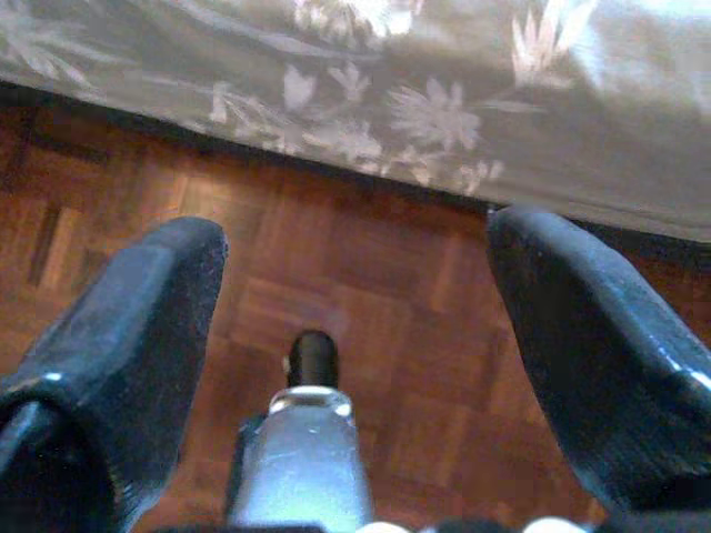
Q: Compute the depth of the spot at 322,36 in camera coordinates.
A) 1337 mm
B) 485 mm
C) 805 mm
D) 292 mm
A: D) 292 mm
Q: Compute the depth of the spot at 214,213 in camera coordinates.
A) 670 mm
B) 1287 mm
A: A) 670 mm
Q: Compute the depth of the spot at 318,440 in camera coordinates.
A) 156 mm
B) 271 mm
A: B) 271 mm
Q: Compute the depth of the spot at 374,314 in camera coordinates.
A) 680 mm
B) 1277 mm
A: A) 680 mm
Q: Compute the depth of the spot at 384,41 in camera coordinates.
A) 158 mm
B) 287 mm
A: B) 287 mm
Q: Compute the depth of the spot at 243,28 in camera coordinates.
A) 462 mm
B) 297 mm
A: B) 297 mm
